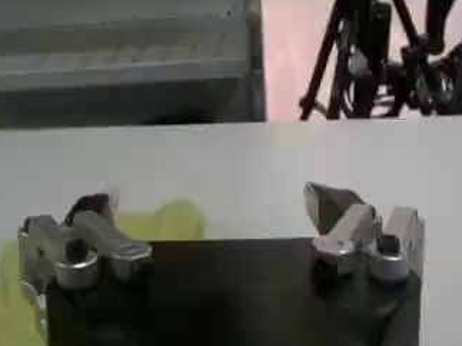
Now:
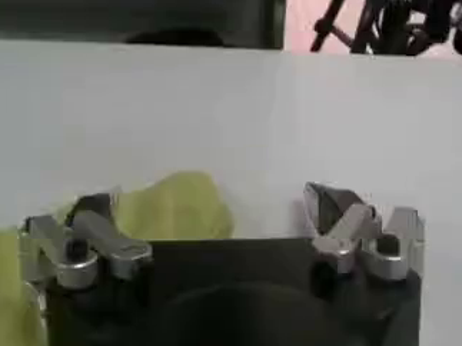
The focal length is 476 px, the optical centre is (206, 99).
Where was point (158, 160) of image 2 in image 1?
[157, 198]
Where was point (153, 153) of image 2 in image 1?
[154, 194]
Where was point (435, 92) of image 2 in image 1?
[350, 142]
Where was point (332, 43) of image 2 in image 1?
[315, 115]
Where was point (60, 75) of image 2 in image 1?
[87, 150]
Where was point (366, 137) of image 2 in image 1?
[297, 174]
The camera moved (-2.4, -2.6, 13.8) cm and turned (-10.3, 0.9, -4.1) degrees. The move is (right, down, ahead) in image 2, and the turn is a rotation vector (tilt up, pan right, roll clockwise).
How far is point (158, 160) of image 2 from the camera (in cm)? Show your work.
In image 1: (157, 198)
Lens distortion: small
Without the rotation = (157, 198) rotated by (10.3, -0.9, 4.1) degrees = (147, 107)
Shift in y = 107 - 160 = -53 px
Pixels from centre = 107 - 99 = 8 px
Depth = (focal length * move down - pixels from centre * move ahead) / shift = (476 * (-2.6) - 8 * 13.8) / (-53) = (-1237.6 - 110.4) / (-53) = -1348 / (-53) = 25.4 cm
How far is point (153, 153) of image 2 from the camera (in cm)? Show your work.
In image 1: (154, 194)
Lens distortion: small
Without the rotation = (154, 194) rotated by (10.3, -0.9, 4.1) degrees = (144, 103)
Shift in y = 103 - 153 = -50 px
Pixels from centre = 103 - 99 = 4 px
Depth = (focal length * move down - pixels from centre * move ahead) / shift = (476 * (-2.6) - 4 * 13.8) / (-50) = (-1237.6 - 55.2) / (-50) = -1292.8 / (-50) = 25.9 cm
